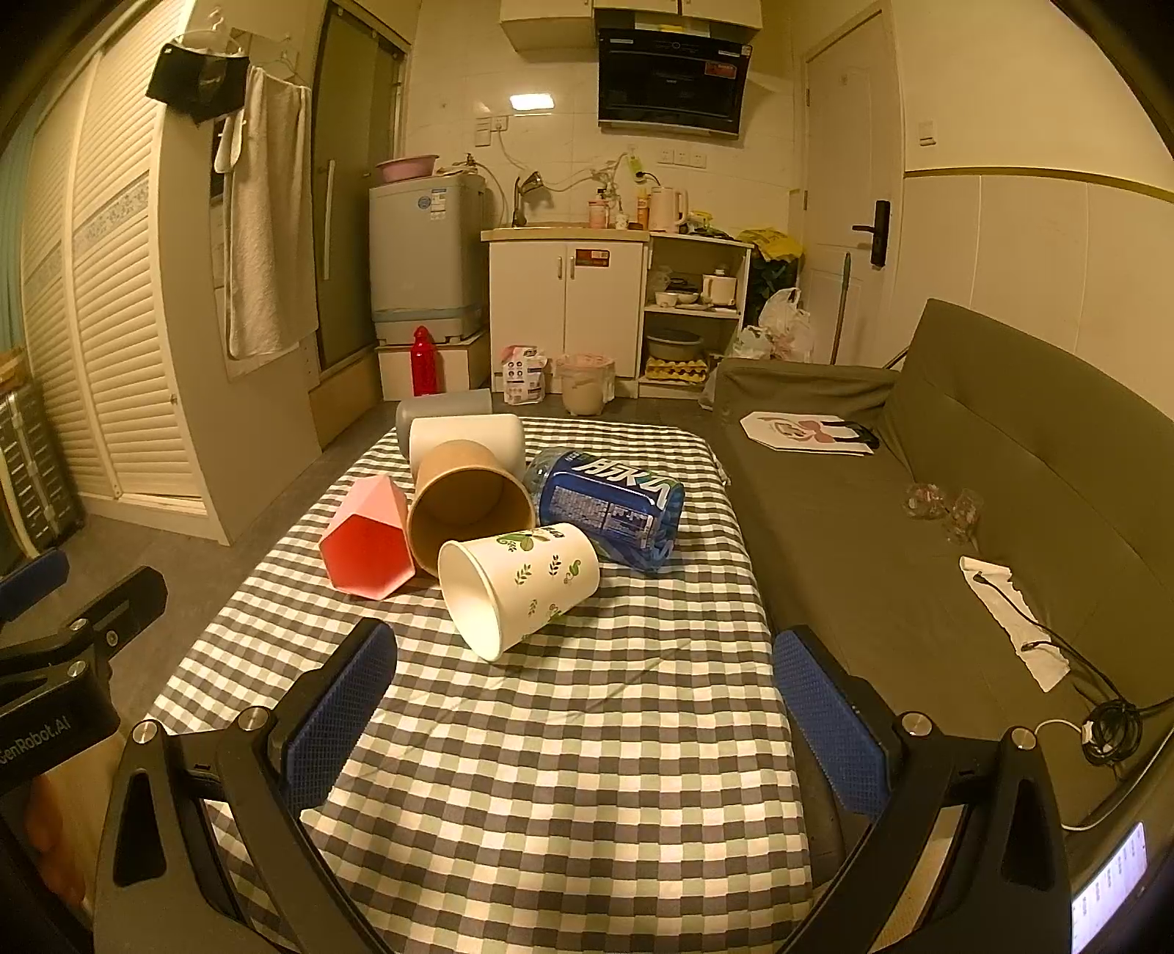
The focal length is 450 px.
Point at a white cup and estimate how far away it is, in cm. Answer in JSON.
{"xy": [507, 584], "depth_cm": 22.7}
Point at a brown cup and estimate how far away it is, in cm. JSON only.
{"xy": [467, 498], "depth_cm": 32.7}
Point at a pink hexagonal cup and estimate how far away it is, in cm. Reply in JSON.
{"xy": [365, 551], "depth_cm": 27.1}
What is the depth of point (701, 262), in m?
1.954
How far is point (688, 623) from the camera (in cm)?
27.7
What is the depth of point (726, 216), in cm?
195.3
